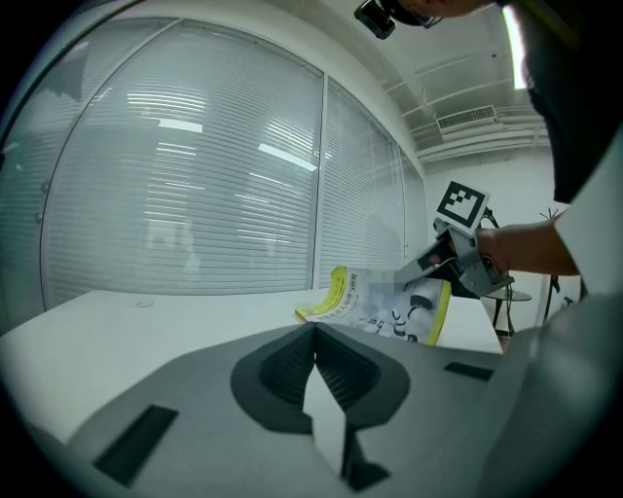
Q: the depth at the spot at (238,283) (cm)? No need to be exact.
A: 44
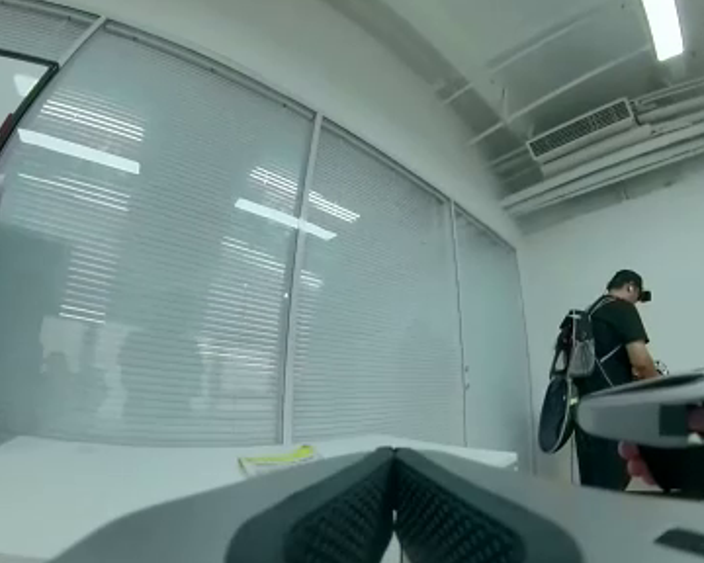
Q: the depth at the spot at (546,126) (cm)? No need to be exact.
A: 210
